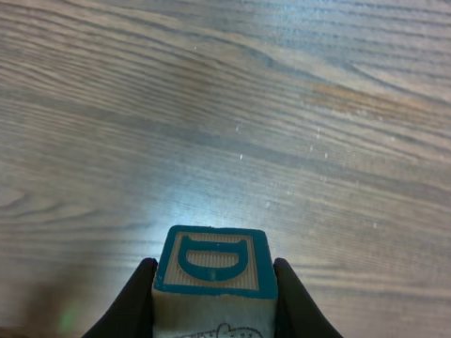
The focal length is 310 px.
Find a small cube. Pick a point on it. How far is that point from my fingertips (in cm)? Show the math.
Where the fingertips would meet: pixel (202, 277), depth ≈ 9.5 cm
Small cube: pixel (214, 284), depth ≈ 7.5 cm
Ahead = object depth − fingertip depth = 7.5 − 9.5 = -2.0 cm
Right of the fingertips ≈ 0.3 cm
Down from the fingertips ≈ -0.5 cm
Total distance = √(ahead² + right² + down²) = √((-2.0)² + 0.3² + (-0.5)²) = 2.1 cm
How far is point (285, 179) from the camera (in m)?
0.25
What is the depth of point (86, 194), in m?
0.27
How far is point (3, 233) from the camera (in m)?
0.29
